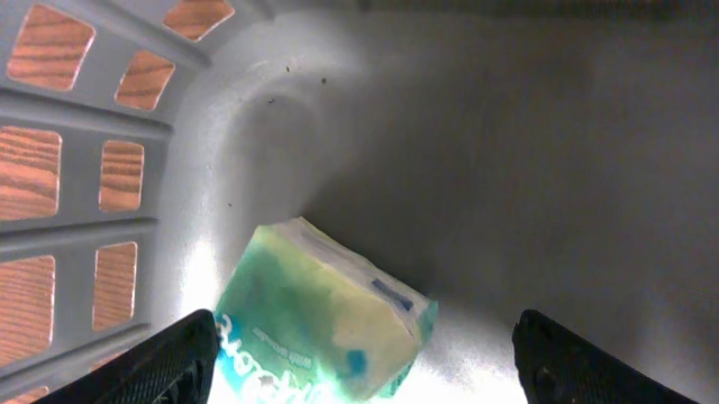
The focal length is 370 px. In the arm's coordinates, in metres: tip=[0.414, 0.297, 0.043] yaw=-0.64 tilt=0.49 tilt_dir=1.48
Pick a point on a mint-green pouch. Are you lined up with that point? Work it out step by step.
Mint-green pouch: at (326, 323)
Where the gripper would land: (358, 331)
Error right in the picture ~ -0.005 m
Error up in the picture ~ 0.005 m
Picture right, in the arm's axes = (cos(yaw), sin(yaw)) = (cos(-0.64), sin(-0.64)) = (0.802, -0.597)
Picture up, in the arm's axes = (-sin(yaw), cos(yaw)) = (0.597, 0.802)
Move = error right * picture right + error up * picture up = -0.005 * (0.802, -0.597) + 0.005 * (0.597, 0.802) = (-0.001, 0.007) m
Goal = tip + move = (0.414, 0.297) + (-0.001, 0.007) = (0.413, 0.304) m
Distance to move = sqrt((-0.001)**2 + 0.007**2) = 0.007 m
Lined up (within 0.02 m)? 0.007 < 0.02, so yes
